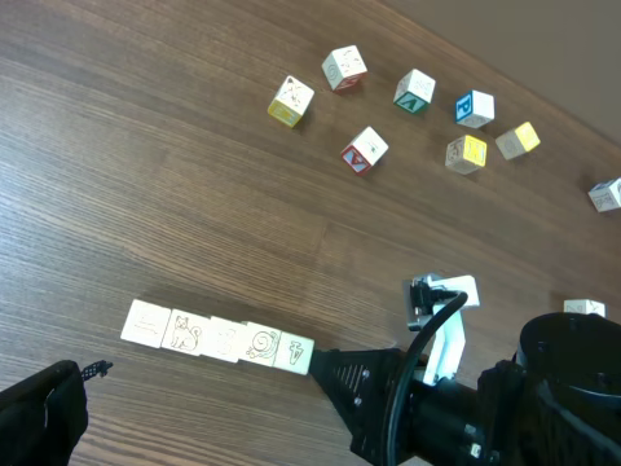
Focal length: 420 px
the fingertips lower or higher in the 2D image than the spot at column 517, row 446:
higher
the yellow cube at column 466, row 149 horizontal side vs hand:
right
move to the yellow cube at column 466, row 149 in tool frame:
right: 7.4 inches / down: 1.8 inches / forward: 14.8 inches
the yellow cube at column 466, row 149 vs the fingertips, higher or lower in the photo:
higher
